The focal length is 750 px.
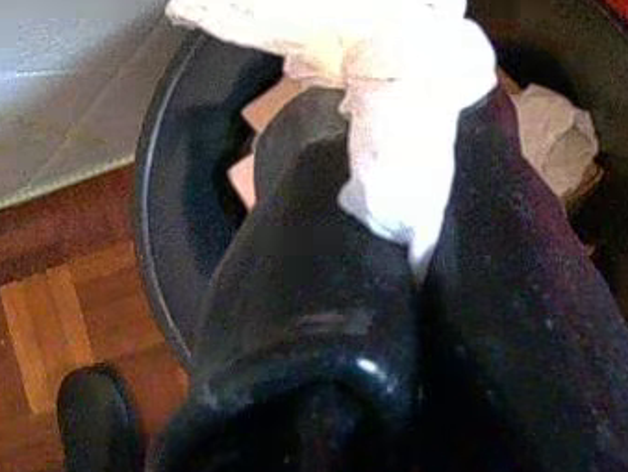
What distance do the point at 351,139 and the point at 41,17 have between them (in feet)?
1.18

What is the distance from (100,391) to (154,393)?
0.150ft

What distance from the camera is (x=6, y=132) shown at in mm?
518

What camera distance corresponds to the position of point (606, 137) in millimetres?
408

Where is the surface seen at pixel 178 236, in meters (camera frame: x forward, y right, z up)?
(0.427, -0.075, 0.001)

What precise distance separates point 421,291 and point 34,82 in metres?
0.44

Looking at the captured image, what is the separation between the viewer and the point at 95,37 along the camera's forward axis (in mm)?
420

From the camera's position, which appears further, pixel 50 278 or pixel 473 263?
pixel 50 278

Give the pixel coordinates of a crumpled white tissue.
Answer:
(336,0)

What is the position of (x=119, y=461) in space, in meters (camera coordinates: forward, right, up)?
(0.669, -0.164, -0.191)

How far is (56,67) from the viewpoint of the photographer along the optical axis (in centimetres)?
44.2

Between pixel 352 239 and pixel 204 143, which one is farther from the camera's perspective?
pixel 204 143

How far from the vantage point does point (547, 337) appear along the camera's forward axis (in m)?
0.06

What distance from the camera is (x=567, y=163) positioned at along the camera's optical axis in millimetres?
425

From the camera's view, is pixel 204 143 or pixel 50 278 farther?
pixel 50 278

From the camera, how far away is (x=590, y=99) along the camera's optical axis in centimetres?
40.9

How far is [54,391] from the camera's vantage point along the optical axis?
0.71 metres
